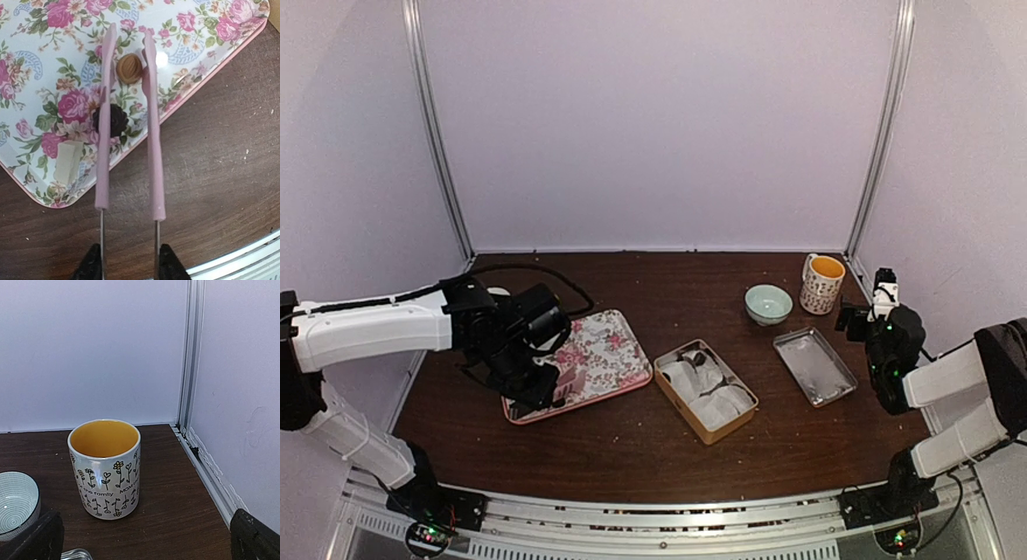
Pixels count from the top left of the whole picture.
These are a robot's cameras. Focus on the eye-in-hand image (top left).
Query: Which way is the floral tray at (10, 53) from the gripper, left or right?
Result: left
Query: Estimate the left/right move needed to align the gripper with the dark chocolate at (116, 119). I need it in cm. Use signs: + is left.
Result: +1.2
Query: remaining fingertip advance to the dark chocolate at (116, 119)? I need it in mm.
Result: 96
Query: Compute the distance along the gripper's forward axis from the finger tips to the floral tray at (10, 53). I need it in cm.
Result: 11.5
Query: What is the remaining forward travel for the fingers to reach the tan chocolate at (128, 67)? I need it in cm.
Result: 10.0
